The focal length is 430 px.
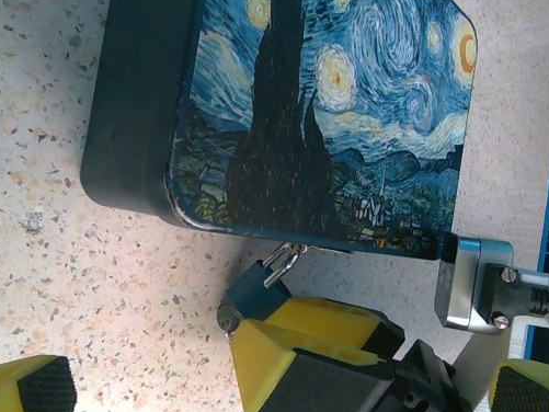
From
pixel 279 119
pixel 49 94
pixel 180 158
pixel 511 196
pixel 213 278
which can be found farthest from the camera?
pixel 511 196

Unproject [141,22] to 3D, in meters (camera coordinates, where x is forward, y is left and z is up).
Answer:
(0.143, 0.044, 0.061)

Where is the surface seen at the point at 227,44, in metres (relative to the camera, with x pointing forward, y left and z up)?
(0.124, 0.014, 0.046)

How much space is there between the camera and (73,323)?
170 millimetres

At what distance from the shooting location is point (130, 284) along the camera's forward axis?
18.6 centimetres

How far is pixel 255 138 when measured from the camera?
13.3cm

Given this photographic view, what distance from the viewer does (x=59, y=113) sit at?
0.163 metres

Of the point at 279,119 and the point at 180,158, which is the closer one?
the point at 180,158

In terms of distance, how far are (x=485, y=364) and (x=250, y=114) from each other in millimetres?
147

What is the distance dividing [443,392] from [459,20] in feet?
0.587

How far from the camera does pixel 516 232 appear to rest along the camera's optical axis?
1.733ft

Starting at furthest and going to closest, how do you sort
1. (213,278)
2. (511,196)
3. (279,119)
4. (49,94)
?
(511,196) → (213,278) → (49,94) → (279,119)

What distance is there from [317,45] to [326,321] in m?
0.142

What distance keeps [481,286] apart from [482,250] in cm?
1.5

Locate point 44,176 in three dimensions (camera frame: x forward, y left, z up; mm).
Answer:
(160, 87, 11)

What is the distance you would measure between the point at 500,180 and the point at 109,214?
0.442 meters

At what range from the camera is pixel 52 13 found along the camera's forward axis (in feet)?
0.522

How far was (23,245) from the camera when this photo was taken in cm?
15.6

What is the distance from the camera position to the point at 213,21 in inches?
4.71

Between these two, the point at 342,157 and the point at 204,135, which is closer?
the point at 204,135

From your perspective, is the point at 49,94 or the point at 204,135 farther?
the point at 49,94

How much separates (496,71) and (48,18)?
1.423 feet

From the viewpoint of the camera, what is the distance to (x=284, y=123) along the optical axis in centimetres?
14.1
